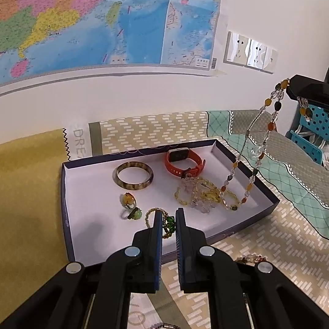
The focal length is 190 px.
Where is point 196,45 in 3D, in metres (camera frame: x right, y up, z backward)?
(0.071, 0.266, -0.357)

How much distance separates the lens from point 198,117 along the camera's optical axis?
1.489 feet

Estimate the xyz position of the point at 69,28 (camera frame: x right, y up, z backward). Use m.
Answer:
(-0.161, 0.231, -0.228)

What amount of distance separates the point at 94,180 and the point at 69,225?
0.319 feet

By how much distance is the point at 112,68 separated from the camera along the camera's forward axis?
31.3 centimetres

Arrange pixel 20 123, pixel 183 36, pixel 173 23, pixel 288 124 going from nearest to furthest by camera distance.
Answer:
pixel 20 123 < pixel 173 23 < pixel 183 36 < pixel 288 124

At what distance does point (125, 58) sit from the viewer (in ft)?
1.025

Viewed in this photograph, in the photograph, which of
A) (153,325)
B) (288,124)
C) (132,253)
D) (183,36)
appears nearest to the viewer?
(132,253)

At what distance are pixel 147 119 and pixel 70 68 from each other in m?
0.193

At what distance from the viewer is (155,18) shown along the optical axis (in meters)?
0.283

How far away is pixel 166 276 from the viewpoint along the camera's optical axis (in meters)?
0.183

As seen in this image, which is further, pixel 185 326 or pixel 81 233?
pixel 81 233

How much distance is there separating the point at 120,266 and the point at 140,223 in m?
0.171

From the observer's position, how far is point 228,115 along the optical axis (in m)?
0.502

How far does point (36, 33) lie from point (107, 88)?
0.183m

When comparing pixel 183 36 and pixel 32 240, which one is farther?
pixel 183 36

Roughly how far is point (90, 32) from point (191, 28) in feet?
0.698

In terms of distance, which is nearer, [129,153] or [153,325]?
[153,325]

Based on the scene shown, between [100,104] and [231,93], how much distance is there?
36.0 cm

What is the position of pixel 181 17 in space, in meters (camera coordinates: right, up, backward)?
(0.032, 0.305, -0.301)

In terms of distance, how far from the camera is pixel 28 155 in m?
0.289

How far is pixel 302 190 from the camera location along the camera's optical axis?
1.076 ft

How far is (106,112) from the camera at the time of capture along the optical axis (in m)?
0.361
